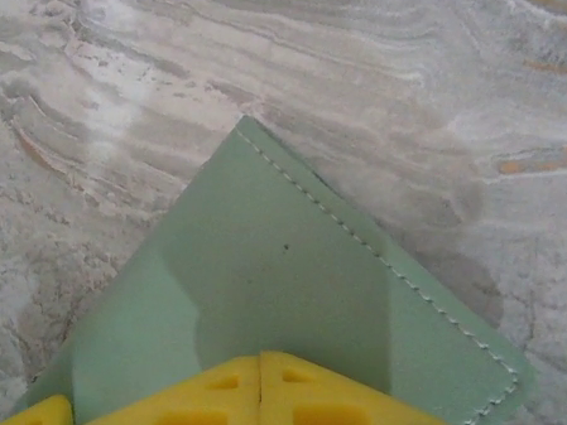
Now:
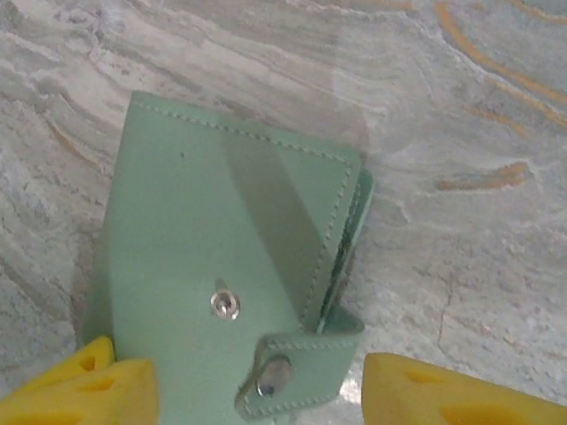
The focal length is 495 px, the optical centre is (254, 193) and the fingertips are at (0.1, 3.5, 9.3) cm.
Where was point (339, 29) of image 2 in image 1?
out of view
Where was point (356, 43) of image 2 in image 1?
[378, 0]
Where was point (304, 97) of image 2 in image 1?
[316, 71]
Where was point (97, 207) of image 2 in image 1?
[63, 227]
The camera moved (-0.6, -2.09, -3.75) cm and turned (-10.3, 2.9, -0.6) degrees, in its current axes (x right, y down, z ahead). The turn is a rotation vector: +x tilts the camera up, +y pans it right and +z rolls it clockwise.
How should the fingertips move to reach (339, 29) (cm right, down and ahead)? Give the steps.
Same point in image 1: out of view, so can't triangulate
Estimated depth ≈ 14.4 cm
Right of the camera = (x - centre x) * depth / focal length = (339 - 254) * 14.4 / 495 = 2.5 cm
Down from the camera = (y - centre y) * depth / focal length = (29 - 193) * 14.4 / 495 = -4.8 cm
From the fingertips = (right, down, depth) - fingertips = (2.5, -4.8, 14.4) - (0.1, 3.5, 9.3) = (2.4, -8.3, 5.1) cm
If I closed now, would that point be between the fingertips? no
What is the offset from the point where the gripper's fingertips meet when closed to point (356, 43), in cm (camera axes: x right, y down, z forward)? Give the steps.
Same point in image 1: (378, 0)
Lens distortion: small
Without the rotation = (378, 0) rotated by (10.3, -2.9, 0.6) degrees = (364, -107)
Shift in y = -107 - 43 = -150 px
Pixels from centre = -107 - 193 = -300 px
Depth = (focal length * move down - pixels from centre * move ahead) / shift = (495 * (-2.09) - (-300) * (-3.75)) / (-150) = (-1034.55 - 1125) / (-150) = -2159.55 / (-150) = 14.4 cm
Right of the camera = (x - centre x) * depth / focal length = (356 - 254) * 14.4 / 495 = 3.0 cm
Down from the camera = (y - centre y) * depth / focal length = (43 - 193) * 14.4 / 495 = -4.4 cm
From the fingertips = (right, down, depth) - fingertips = (3.0, -4.4, 14.4) - (0.1, 3.5, 9.3) = (2.9, -7.9, 5.1) cm
If I closed now, would that point be between the fingertips? no
